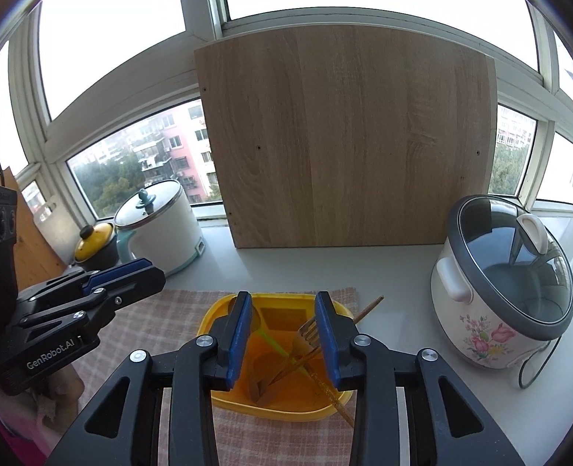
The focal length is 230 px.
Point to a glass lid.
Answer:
[164, 195]

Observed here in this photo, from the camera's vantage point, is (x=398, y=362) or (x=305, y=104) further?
(x=305, y=104)

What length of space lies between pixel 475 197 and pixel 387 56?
0.27 meters

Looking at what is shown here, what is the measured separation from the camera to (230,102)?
12.71 inches

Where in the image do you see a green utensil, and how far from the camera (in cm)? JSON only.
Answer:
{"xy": [270, 339], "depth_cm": 23.3}

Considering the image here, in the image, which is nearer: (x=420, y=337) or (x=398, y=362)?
(x=398, y=362)

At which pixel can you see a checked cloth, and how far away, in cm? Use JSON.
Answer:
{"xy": [170, 308], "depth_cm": 37.5}

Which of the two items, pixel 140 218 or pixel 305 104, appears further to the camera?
pixel 140 218

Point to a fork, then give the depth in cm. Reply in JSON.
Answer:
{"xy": [306, 332], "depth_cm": 20.4}

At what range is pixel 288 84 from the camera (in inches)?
11.75

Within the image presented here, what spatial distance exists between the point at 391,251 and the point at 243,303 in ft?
1.28

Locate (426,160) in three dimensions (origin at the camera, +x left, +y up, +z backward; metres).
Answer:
(-0.244, 0.128, -0.327)

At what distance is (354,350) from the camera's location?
7.2 cm

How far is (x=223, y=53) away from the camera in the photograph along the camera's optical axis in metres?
0.27

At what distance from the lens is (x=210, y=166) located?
1.733 feet

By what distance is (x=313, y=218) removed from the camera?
422 mm

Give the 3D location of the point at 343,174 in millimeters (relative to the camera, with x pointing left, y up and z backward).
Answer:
(-96, 99, -368)

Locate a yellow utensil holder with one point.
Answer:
[214,315]

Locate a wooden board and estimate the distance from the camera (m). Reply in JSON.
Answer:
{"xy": [347, 141], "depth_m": 0.337}

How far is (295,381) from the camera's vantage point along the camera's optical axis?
0.848 feet

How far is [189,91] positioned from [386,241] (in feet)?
1.63

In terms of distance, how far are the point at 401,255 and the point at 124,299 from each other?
44.2cm

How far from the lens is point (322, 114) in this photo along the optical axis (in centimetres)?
31.9
